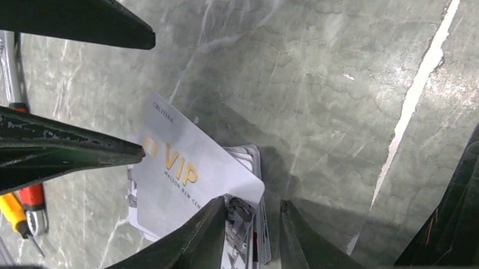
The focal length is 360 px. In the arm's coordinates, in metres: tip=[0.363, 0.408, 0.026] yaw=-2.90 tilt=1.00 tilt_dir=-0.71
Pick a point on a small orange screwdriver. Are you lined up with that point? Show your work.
Small orange screwdriver: at (11, 209)
Going straight down, the gripper lands at: (251, 207)
Offset right in the picture ≈ -0.375 m
Offset up in the picture ≈ -0.062 m
Picture right, in the arm's axes = (cos(yaw), sin(yaw)) = (cos(-2.90), sin(-2.90)) = (-0.971, -0.239)
Picture up, in the arm's axes = (-sin(yaw), cos(yaw)) = (0.239, -0.971)
Move = offset right × picture right + offset up × picture up = -0.375 × (-0.971, -0.239) + (-0.062) × (0.239, -0.971) = (0.349, 0.150) m
Goal = tip + move = (0.363, 0.408) + (0.349, 0.150) = (0.712, 0.558) m
Distance to move = √(0.349² + 0.150²) = 0.380 m
Lined up (within 0.02 m)? 0.380 ≥ 0.02, so no
